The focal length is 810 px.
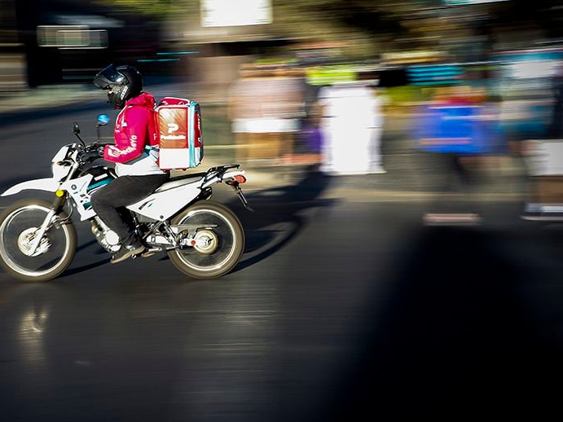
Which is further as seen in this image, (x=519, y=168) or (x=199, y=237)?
(x=519, y=168)

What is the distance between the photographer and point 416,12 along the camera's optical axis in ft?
56.3

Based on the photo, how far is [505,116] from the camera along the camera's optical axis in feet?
32.3

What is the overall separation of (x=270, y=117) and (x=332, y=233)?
4119mm

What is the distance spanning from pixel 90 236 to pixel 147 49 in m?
40.2

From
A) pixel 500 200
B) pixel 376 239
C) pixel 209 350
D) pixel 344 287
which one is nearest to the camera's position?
pixel 209 350

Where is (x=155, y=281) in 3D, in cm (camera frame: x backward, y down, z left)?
(-684, 60, 107)

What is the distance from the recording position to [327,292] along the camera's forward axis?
6484mm

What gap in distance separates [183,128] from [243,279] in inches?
54.1

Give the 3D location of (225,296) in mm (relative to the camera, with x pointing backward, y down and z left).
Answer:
(-6393, 679, 444)

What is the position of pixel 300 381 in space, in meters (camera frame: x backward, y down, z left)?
(-4.68, 0.98, -0.11)

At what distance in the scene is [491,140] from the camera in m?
9.12

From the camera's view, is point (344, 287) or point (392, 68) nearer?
point (344, 287)

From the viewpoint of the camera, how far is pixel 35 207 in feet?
22.5

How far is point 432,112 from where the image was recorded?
897 centimetres

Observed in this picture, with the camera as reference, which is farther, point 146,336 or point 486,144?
point 486,144

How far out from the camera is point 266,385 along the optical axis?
4630 mm

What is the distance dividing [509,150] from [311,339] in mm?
5861

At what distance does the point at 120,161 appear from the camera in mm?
6643

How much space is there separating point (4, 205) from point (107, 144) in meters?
4.09

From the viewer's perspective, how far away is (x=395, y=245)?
26.2 ft

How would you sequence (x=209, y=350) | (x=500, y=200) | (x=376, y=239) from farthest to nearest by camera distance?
1. (x=500, y=200)
2. (x=376, y=239)
3. (x=209, y=350)

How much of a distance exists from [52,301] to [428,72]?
15.9 meters
